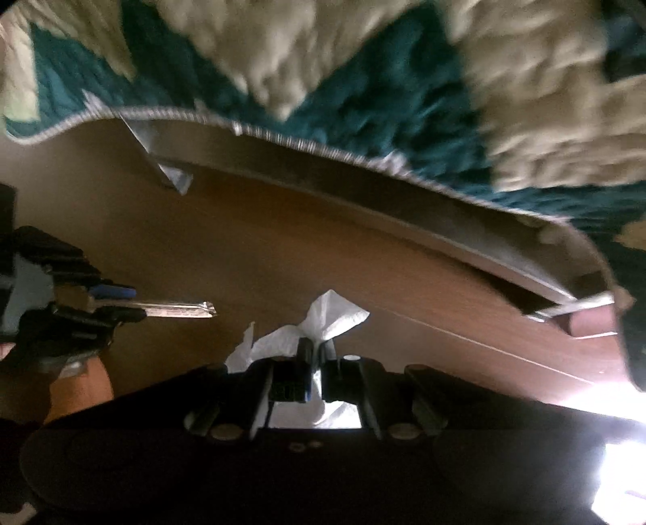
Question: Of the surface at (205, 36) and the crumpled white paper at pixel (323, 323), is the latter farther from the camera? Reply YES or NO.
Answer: YES

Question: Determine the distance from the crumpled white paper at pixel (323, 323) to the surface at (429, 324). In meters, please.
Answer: Best guess: 0.250 meters.

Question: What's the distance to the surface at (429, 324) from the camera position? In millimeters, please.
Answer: It's 343 millimeters away.

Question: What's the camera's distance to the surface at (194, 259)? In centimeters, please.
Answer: I'd say 39.1 centimeters.

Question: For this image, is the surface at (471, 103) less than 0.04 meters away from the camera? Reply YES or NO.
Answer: NO

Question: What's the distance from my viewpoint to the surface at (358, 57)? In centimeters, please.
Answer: Its depth is about 8.3 centimeters.

